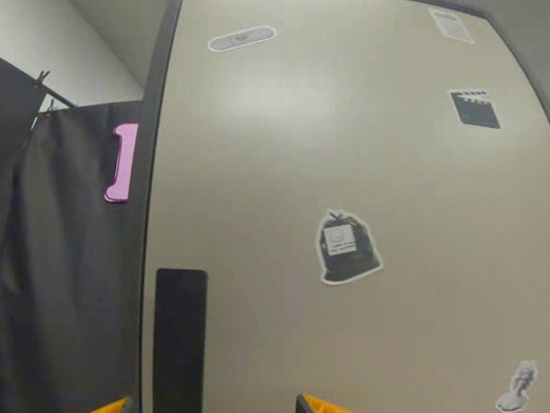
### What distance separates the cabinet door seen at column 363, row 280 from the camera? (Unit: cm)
21.4 centimetres or so.

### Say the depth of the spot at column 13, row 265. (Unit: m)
Approximately 0.770 metres.

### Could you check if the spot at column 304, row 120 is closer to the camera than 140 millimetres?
no

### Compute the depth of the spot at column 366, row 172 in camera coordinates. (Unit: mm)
Maybe 241 millimetres.

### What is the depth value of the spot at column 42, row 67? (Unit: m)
1.238 metres.

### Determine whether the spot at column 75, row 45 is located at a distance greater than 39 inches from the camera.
yes

